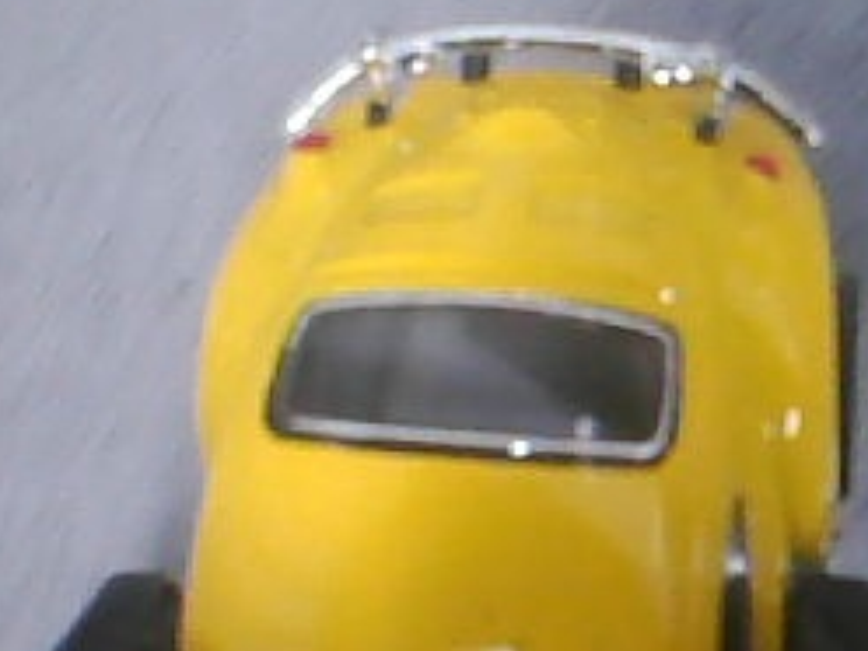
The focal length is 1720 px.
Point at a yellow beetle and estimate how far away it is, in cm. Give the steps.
Pixel: (523, 390)
Opposite edges: (188, 608), (778, 646)
Size in pixels = √((778 - 188)² + (646 - 608)²) = 591 px
Actual size ≈ 3.6 cm
Distance from the camera = focal length · actual size / size in pixels = 1720 · 3.6 / 591 = 10.5 cm
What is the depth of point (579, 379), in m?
0.10
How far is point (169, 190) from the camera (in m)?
0.37
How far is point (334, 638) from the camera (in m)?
0.10
